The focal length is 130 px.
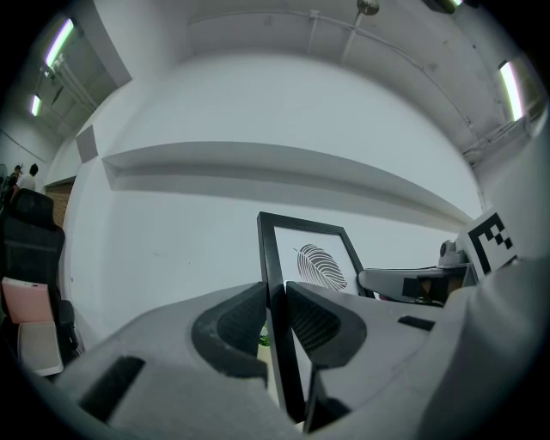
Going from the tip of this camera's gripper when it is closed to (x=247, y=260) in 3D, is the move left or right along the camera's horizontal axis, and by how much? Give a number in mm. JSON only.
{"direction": "left", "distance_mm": 111}

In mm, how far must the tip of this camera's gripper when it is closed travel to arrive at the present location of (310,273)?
41

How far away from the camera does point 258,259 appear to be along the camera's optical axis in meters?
0.478

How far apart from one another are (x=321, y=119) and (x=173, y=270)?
90.7cm

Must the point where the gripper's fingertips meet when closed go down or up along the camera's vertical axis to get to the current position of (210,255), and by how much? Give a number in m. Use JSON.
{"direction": "down", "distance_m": 0.091}

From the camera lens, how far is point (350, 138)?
0.449 meters

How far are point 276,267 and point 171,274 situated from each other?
1.860 ft

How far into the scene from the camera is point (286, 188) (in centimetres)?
55.3

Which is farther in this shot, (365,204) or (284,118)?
(365,204)

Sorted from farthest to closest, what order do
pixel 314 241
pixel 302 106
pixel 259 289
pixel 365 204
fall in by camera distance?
pixel 365 204 > pixel 302 106 > pixel 314 241 > pixel 259 289

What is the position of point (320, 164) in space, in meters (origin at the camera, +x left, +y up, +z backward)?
(-0.181, 0.219, -0.485)

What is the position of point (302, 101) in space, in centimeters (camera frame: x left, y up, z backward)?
(-12.9, 56.4, -49.1)

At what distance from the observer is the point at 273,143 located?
1.342ft

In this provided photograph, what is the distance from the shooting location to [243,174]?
55.7cm

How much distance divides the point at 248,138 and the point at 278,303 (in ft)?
1.565

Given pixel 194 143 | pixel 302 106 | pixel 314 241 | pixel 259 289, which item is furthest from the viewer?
pixel 302 106

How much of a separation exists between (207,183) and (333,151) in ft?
1.759

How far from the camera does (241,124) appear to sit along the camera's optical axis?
42.5cm

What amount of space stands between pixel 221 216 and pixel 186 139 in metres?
0.338

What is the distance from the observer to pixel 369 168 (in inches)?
17.54

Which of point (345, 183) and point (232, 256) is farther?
point (345, 183)

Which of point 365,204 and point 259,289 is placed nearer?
point 259,289

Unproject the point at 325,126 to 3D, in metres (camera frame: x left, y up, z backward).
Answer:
(-0.208, 0.384, -0.454)

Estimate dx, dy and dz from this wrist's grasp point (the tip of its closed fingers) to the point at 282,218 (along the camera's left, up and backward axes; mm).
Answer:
(-1, 54, -48)

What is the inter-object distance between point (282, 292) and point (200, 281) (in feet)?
1.569

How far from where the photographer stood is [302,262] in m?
0.139

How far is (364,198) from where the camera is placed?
22.56 inches
